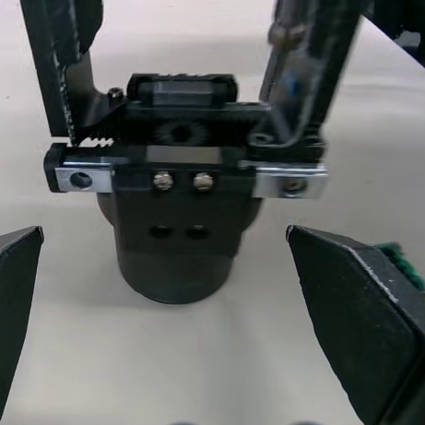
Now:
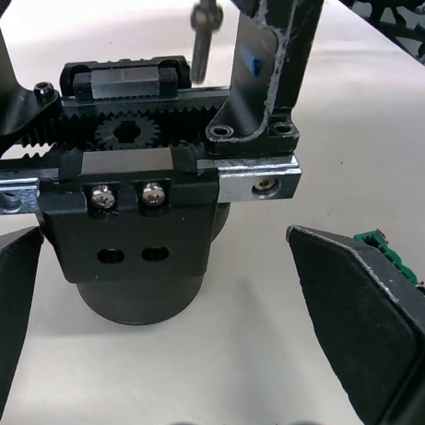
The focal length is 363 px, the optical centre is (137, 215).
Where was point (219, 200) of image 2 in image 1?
[255, 195]
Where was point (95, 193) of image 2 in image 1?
[156, 176]
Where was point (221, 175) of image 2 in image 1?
[259, 173]
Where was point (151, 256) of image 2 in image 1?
[194, 236]
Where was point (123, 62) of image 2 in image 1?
[182, 76]
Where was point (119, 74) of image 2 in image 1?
[177, 85]
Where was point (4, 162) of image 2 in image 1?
[81, 149]
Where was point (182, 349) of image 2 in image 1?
[206, 329]
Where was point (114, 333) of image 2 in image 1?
[147, 309]
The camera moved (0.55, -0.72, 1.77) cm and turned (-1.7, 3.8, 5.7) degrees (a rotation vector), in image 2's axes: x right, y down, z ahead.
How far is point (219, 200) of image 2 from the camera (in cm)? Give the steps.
Same point in image 1: (255, 195)
Lens distortion: small
With the camera's turn undone = (255, 195) rotated by (1.7, -3.8, -5.7) degrees = (226, 174)
Shift in y = 174 - 200 = -26 px
Pixels from centre = 174 - 215 = -41 px
Depth = (focal length * move down - pixels from centre * move ahead) / shift = (363 * (-0.72) - (-41) * 1.77) / (-26) = (-261.36 - (-72.57)) / (-26) = -188.79 / (-26) = 7.3 cm
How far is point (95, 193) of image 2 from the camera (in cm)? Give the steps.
Same point in image 1: (156, 176)
Lens distortion: small
With the camera's turn undone = (156, 176) rotated by (1.7, -3.8, -5.7) degrees = (127, 165)
Shift in x = 127 - 95 = 32 px
Pixels from centre = 127 - 137 = -10 px
Depth = (focal length * move right - pixels from centre * move ahead) / shift = (363 * 0.55 - (-10) * 1.77) / 32 = (199.65 - (-17.7)) / 32 = 217.35 / 32 = 6.8 cm
